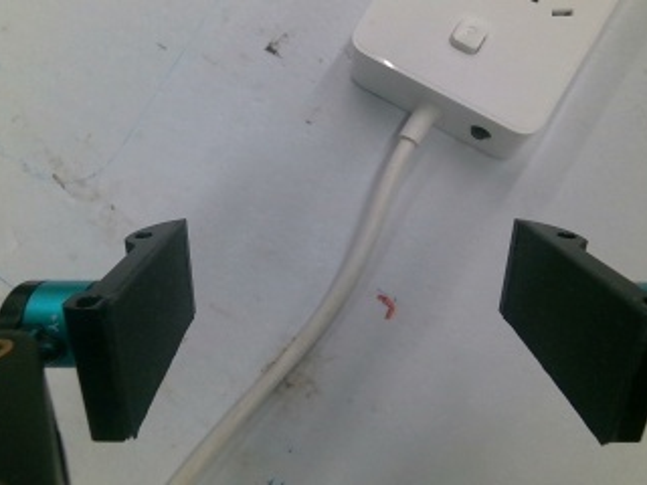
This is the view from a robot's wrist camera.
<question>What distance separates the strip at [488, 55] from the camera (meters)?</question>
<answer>Approximately 0.176 m</answer>
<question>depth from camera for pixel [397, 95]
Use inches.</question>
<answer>Approximately 7.7 in</answer>
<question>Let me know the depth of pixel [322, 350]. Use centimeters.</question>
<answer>Approximately 19.3 cm</answer>
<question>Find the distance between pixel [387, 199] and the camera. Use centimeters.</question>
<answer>Approximately 19.4 cm</answer>
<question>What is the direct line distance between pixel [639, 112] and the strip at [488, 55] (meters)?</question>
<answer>Approximately 0.079 m</answer>
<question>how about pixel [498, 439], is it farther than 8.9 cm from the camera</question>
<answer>Yes</answer>
